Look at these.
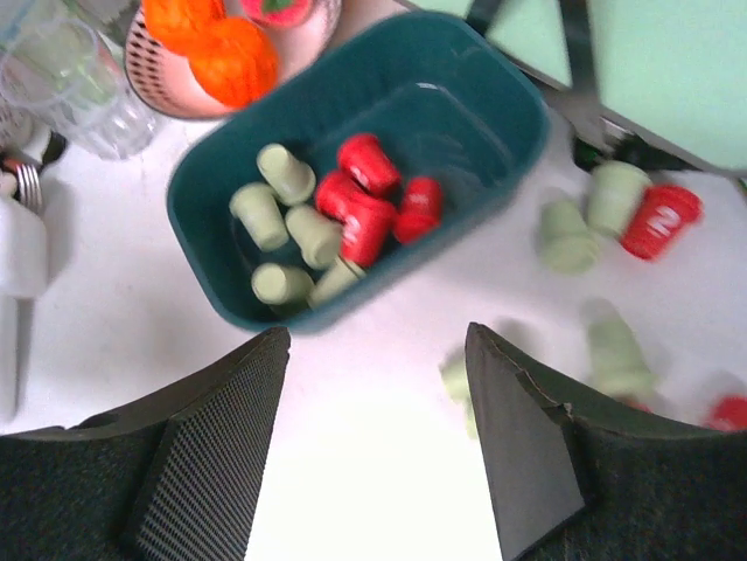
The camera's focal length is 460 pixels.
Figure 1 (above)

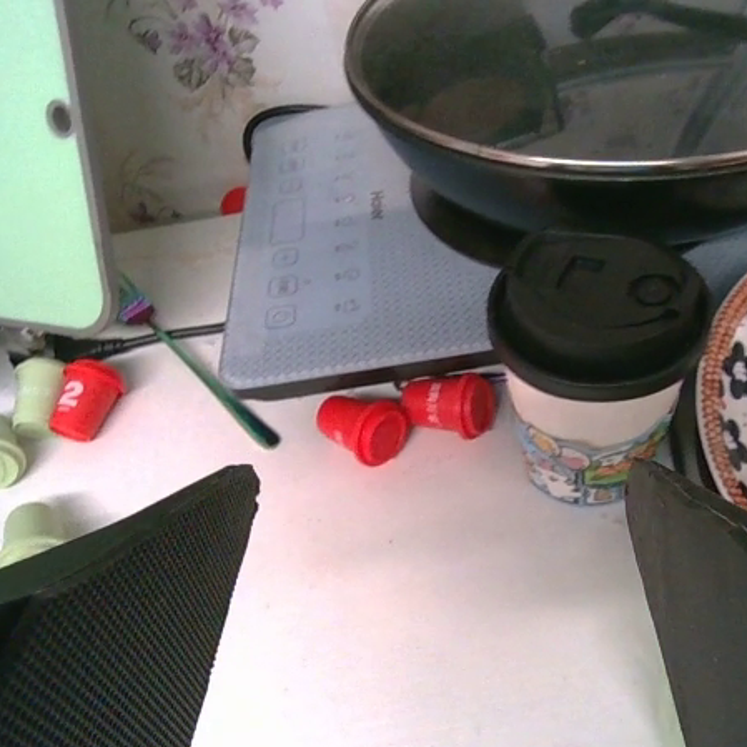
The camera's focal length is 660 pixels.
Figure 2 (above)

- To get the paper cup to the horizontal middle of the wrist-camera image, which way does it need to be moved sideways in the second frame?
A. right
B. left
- B
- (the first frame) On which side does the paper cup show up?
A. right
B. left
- B
